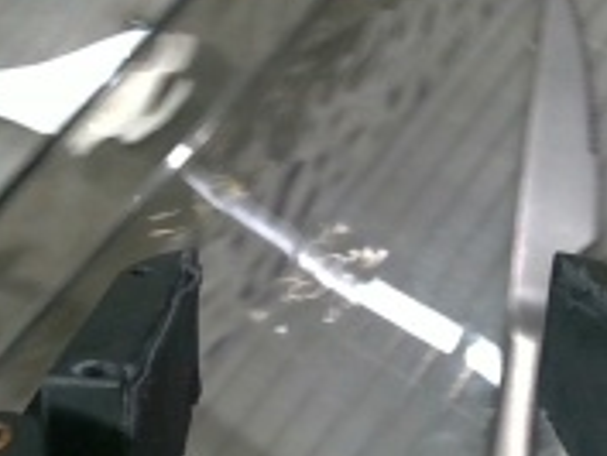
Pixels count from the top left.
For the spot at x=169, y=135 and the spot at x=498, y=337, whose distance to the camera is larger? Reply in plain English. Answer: The spot at x=498, y=337 sits farther back.
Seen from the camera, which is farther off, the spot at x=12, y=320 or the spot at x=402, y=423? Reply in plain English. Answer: The spot at x=402, y=423, it's more distant.
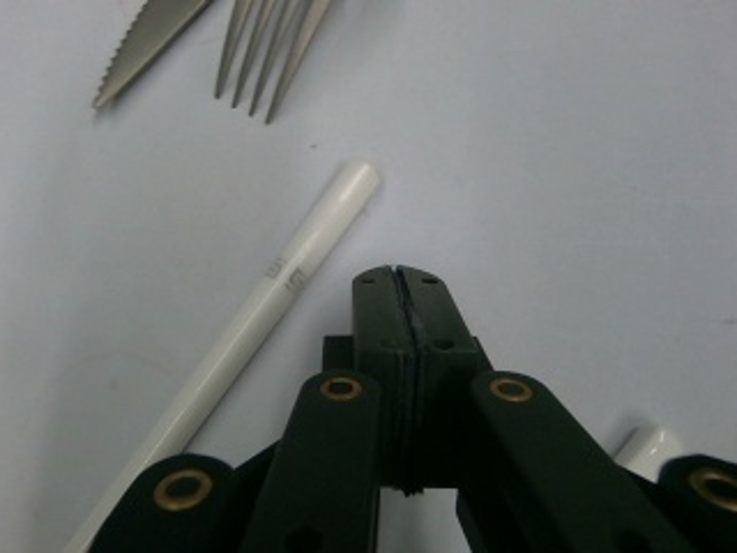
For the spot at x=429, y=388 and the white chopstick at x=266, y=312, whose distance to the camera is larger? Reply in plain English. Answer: The white chopstick at x=266, y=312 sits farther back.
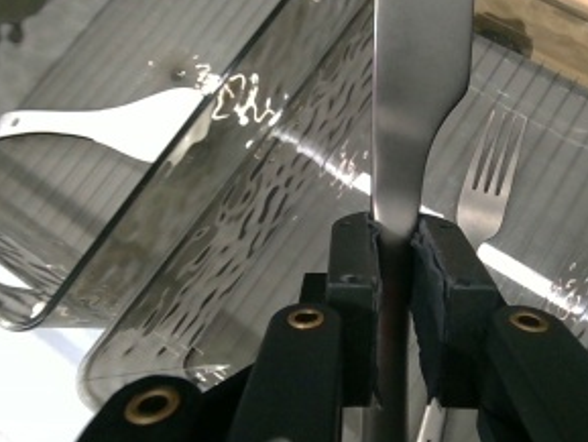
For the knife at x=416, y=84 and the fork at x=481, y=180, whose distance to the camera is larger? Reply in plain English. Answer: The fork sits farther back.
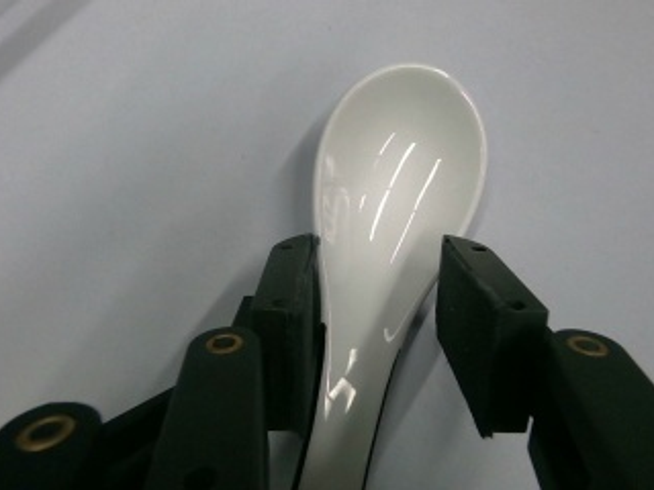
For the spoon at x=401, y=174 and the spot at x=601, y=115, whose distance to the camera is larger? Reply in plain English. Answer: The spot at x=601, y=115 sits farther back.
